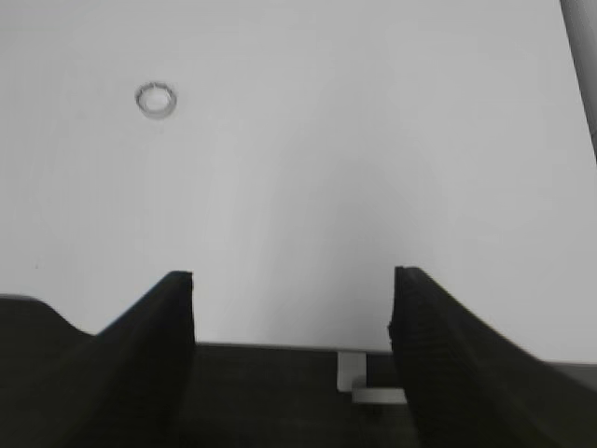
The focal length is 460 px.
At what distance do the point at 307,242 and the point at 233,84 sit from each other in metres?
0.156

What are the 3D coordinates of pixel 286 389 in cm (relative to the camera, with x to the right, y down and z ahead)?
(-3.1, 40.8, 102.6)

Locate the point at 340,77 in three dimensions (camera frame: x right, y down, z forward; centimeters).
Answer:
(3.5, -11.5, 40.5)

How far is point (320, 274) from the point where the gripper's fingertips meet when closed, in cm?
21.8

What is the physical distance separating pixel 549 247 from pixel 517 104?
131 millimetres

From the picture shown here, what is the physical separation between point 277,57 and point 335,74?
54 millimetres

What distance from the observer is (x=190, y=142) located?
37.4 cm

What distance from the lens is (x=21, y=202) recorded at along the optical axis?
1.141 feet

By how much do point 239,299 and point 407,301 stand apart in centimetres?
23.7

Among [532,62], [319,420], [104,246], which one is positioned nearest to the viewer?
[104,246]

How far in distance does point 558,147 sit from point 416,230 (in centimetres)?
14.8

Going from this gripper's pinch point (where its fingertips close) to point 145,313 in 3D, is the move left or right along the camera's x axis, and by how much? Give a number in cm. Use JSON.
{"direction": "left", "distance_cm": 3.1}

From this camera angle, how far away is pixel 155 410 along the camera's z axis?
9.0 centimetres

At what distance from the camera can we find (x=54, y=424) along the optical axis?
60mm

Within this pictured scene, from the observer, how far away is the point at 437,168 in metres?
0.375

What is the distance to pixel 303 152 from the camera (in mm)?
375

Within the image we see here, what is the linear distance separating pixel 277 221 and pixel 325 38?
18.3 centimetres

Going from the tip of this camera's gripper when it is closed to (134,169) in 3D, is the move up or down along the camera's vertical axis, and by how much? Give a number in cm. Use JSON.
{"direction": "up", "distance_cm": 5.5}

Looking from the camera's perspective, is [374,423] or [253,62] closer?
[253,62]

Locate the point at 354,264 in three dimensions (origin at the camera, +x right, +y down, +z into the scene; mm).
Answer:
(40, 43, 341)

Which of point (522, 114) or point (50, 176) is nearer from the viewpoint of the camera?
point (50, 176)

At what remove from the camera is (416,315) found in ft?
0.325

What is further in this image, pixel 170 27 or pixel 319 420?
pixel 319 420

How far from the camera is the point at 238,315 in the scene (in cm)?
32.3

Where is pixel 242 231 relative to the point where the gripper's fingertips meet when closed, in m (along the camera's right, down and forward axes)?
(-0.043, -0.006, 0.226)

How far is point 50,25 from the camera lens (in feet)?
1.353

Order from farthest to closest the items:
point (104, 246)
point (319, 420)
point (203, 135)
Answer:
1. point (319, 420)
2. point (203, 135)
3. point (104, 246)
